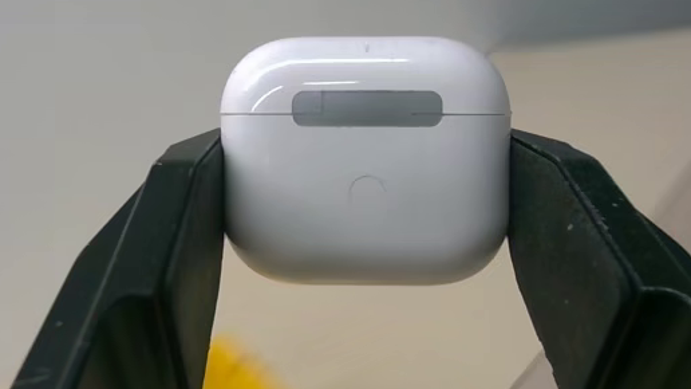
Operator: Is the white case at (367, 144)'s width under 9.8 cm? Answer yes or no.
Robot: Yes.
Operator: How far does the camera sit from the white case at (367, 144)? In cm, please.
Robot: The depth of the white case at (367, 144) is 8.6 cm.
